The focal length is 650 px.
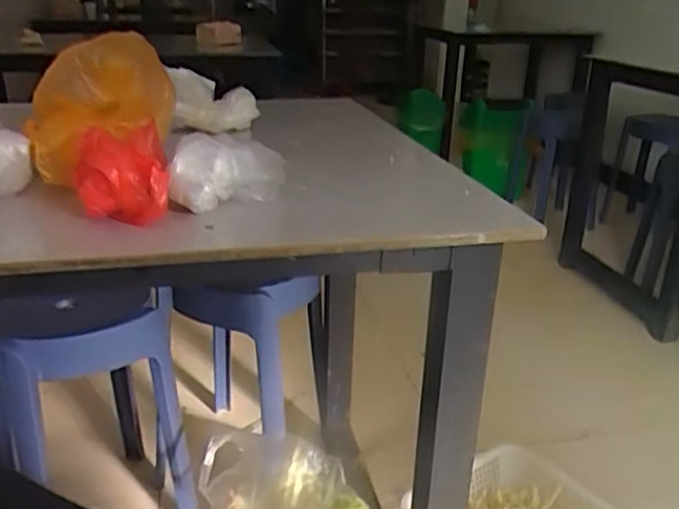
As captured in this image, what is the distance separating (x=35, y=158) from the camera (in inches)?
22.14

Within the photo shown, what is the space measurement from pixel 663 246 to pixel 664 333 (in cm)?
42.2

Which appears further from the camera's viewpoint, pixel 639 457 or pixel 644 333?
pixel 644 333

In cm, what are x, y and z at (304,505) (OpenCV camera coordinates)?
(-6.0, 42.9, 111.0)

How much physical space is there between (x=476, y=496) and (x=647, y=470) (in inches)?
17.92

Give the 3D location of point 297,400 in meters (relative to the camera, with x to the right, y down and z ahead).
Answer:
(-0.098, 0.339, 1.503)

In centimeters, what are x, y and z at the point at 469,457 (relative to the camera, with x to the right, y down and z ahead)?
(14.6, 22.7, 72.6)

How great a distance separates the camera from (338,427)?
1.33 meters

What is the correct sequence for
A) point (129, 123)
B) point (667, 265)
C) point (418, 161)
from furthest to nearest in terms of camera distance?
point (667, 265), point (418, 161), point (129, 123)

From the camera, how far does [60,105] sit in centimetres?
58.0

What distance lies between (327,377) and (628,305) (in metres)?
1.09

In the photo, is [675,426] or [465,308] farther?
[675,426]

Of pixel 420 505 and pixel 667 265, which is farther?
pixel 667 265

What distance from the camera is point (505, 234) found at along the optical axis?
53.7 cm

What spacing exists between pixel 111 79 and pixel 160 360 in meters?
0.53

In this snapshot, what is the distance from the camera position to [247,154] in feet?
1.87

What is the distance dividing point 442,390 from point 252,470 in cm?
51.2

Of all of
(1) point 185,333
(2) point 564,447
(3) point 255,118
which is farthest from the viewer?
(1) point 185,333

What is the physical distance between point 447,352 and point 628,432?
3.393 ft

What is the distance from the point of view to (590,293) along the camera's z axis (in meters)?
1.94

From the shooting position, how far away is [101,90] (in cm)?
57.0

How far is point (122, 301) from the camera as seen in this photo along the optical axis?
982 mm

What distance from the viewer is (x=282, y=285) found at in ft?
3.37
